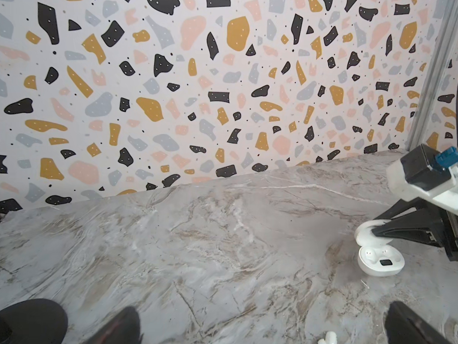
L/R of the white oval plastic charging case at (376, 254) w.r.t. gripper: Right
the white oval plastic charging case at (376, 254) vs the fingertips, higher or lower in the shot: Higher
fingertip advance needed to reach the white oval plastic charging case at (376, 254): 19.0 centimetres
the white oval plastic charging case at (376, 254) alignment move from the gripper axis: Right by 15.4 centimetres, down by 14.3 centimetres
